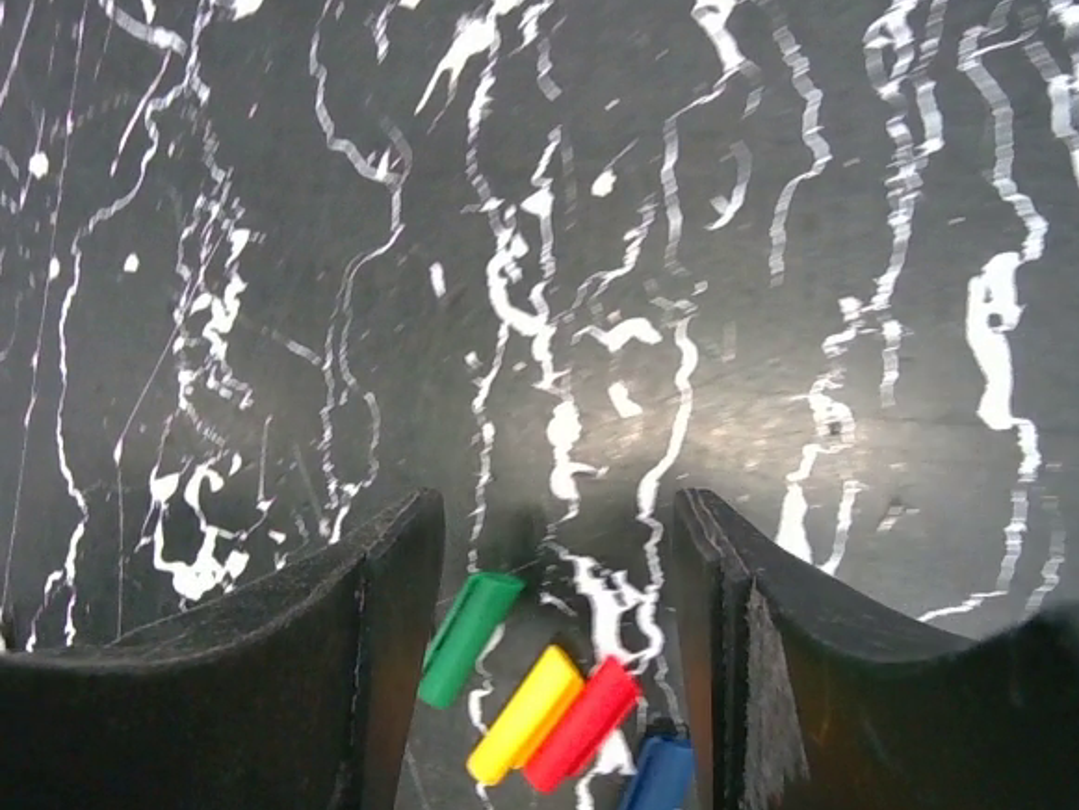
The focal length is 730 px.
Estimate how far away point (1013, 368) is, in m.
0.21
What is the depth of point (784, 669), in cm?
7.0
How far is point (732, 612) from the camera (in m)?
0.09
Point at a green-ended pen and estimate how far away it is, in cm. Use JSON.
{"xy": [485, 599], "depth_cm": 20.8}
